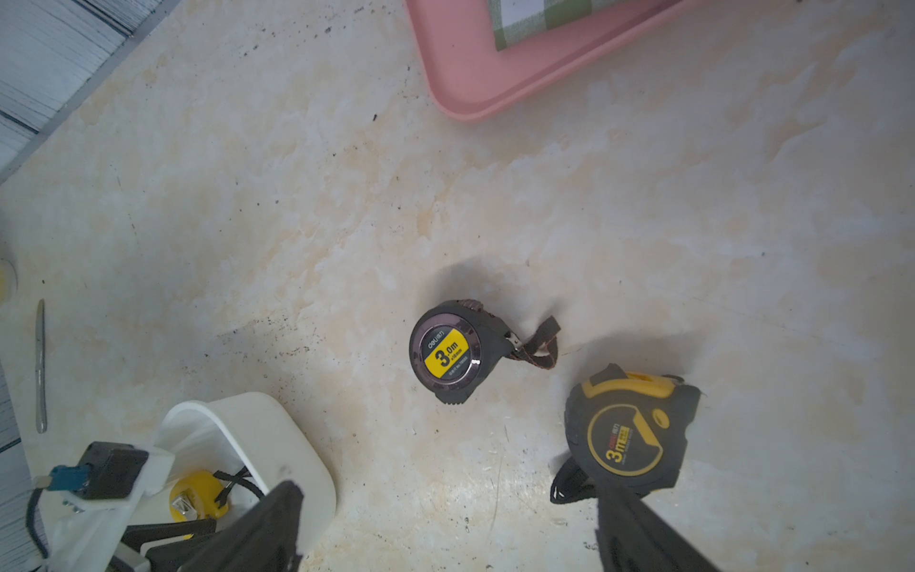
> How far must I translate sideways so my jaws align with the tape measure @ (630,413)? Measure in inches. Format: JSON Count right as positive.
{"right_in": 4}
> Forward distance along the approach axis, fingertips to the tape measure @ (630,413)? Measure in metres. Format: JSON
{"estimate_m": 0.07}
